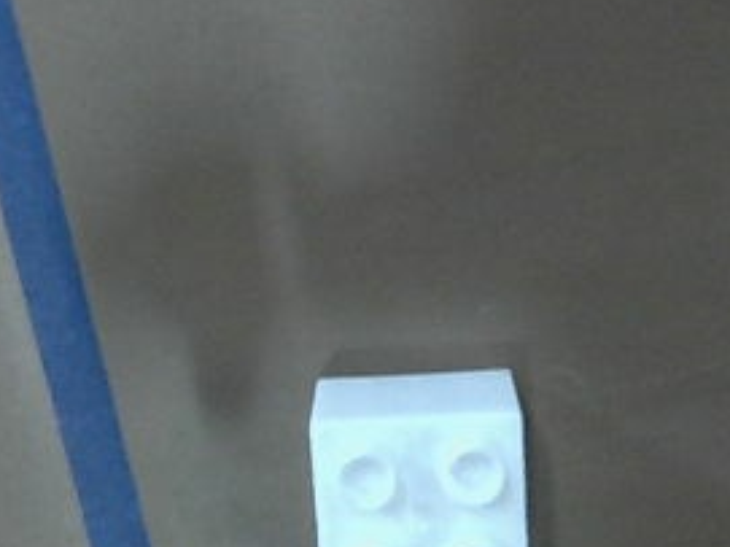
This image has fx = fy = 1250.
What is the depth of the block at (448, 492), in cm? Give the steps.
True size ≈ 3.2 cm
Edges: (314, 498), (527, 489)
Size in the image = √((527 - 314)² + (498 - 489)²) = 213 px
Depth = focal length · true size / size in the image = 1250 · 3.2 / 213 = 18.8 cm
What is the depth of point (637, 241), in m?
0.20
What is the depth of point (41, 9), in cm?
19.2
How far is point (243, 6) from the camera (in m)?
0.19
